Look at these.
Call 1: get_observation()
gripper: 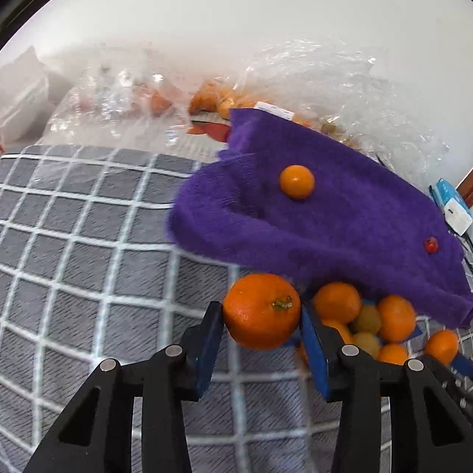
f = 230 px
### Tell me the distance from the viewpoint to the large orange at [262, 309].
10.1 cm

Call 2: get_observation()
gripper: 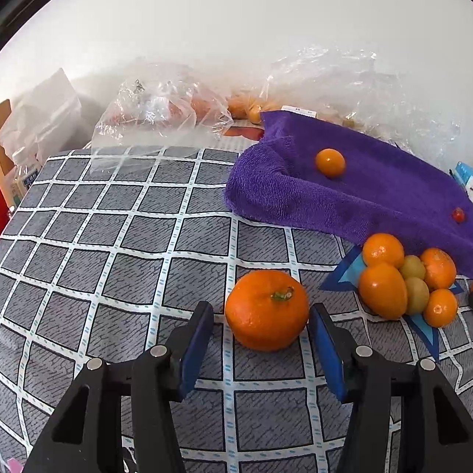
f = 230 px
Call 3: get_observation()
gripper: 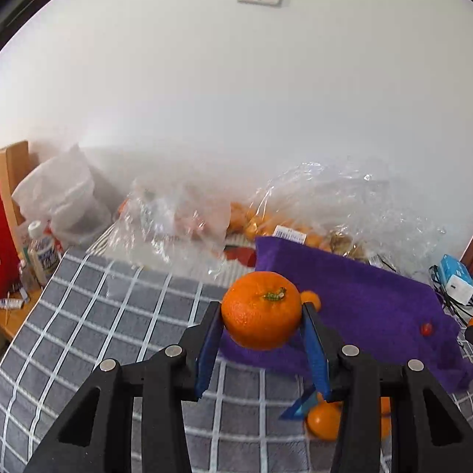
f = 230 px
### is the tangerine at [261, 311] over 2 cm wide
yes

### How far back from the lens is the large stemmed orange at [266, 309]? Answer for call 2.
9.2 cm

